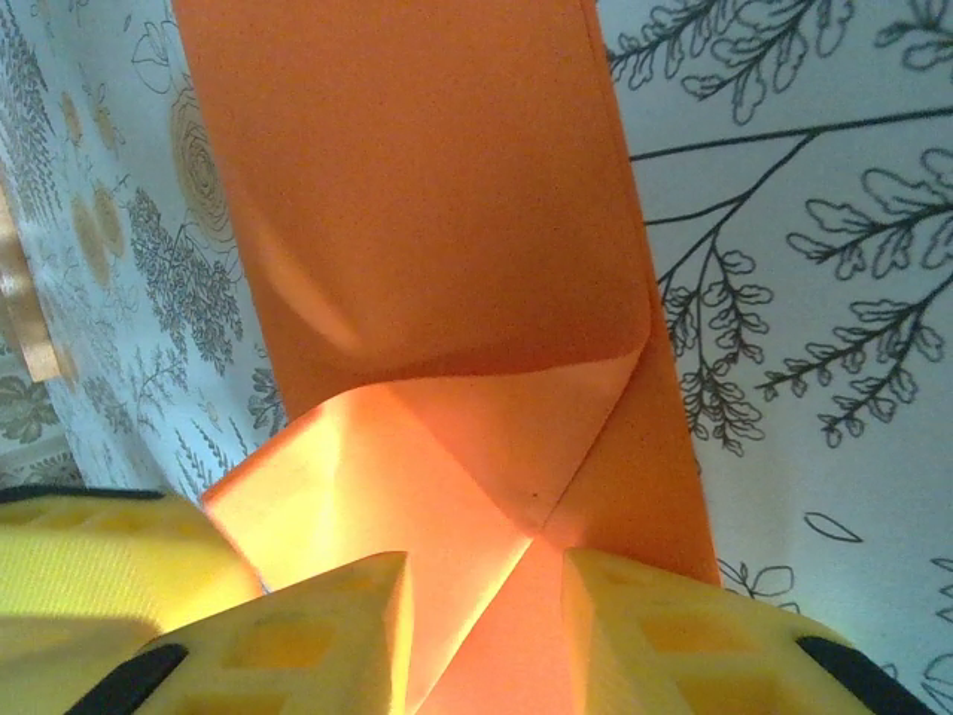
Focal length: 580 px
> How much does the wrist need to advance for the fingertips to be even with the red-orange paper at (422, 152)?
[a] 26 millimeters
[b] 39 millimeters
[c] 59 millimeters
a
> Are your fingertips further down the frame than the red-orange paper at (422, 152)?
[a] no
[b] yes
b
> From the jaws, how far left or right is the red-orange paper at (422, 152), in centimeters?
left by 1.0 centimeters
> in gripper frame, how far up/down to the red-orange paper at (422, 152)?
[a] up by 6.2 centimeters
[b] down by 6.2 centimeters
a
